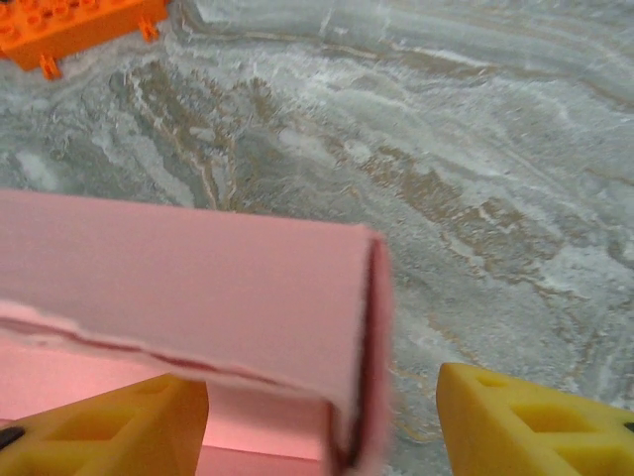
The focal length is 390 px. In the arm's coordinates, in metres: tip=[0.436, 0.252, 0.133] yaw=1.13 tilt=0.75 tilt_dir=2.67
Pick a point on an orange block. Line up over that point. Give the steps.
Orange block: at (43, 32)
Where the gripper would land: (318, 373)
Offset right in the picture ≈ -0.159 m
Offset up in the picture ≈ 0.194 m
Picture right, in the arm's axes = (cos(yaw), sin(yaw)) = (cos(1.13), sin(1.13)) = (0.427, 0.904)
Picture up, in the arm's axes = (-sin(yaw), cos(yaw)) = (-0.904, 0.427)
Move = offset right · picture right + offset up · picture up = -0.159 · (0.427, 0.904) + 0.194 · (-0.904, 0.427) = (-0.243, -0.061) m
New position = tip + move = (0.436, 0.252) + (-0.243, -0.061) = (0.193, 0.191) m
Distance to move = √((-0.243)² + (-0.061)²) = 0.251 m
Lined up before the move (within 0.02 m)? 0.251 ≥ 0.02, so no
